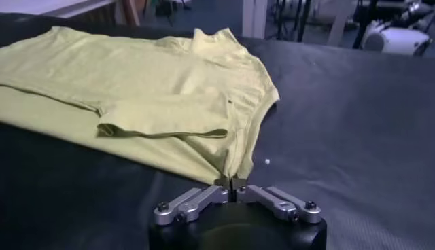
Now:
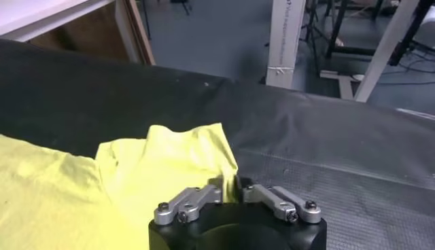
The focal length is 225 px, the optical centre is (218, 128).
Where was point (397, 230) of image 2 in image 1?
[285, 75]
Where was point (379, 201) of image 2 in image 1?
[280, 68]
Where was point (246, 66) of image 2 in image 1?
hidden
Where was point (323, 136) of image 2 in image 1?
[256, 50]
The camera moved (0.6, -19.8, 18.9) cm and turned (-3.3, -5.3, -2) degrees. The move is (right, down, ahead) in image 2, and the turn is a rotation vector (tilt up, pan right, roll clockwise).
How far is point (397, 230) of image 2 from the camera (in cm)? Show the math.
In image 1: (285, 75)
Lens distortion: small
With the camera's turn undone = (285, 75) rotated by (3.3, 5.3, 2) degrees = (312, 62)
Disparity in y = 62 - 230 = -168 px
Pixels from centre = 62 - 128 = -66 px
Depth = (focal length · move down - pixels from centre · move ahead) / disparity = (225 · (-19.8) - (-66) · 18.9) / (-168) = (-4455 - (-1247.4)) / (-168) = -3207.6 / (-168) = 19.1 cm
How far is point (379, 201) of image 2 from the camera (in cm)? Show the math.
In image 1: (280, 68)
Lens distortion: small
With the camera's turn undone = (280, 68) rotated by (3.3, 5.3, 2) degrees = (307, 54)
Disparity in y = 54 - 201 = -147 px
Pixels from centre = 54 - 128 = -74 px
Depth = (focal length · move down - pixels from centre · move ahead) / disparity = (225 · (-19.8) - (-74) · 18.9) / (-147) = (-4455 - (-1398.6)) / (-147) = -3056.4 / (-147) = 20.8 cm
